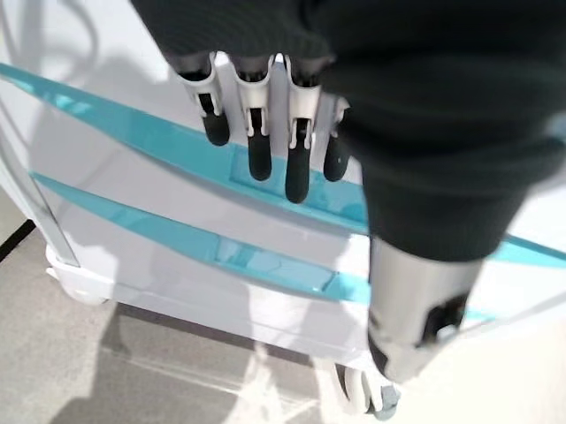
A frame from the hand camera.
Query: Determine whether the surface at column 549, row 211 is positioned farther from the camera than the surface at column 42, row 264. Reply YES or NO.
Result: NO
Query: 60 millimeters — is the surface at column 19, row 90 closer than that to the camera? Reply YES or NO.
Result: NO
Query: How far from the camera would you say the surface at column 30, row 86 is? Reply in plain English.
Result: Looks like 142 millimeters.
Query: depth of the surface at column 110, row 25
Reply in plain English.
Result: Maybe 113 millimeters.
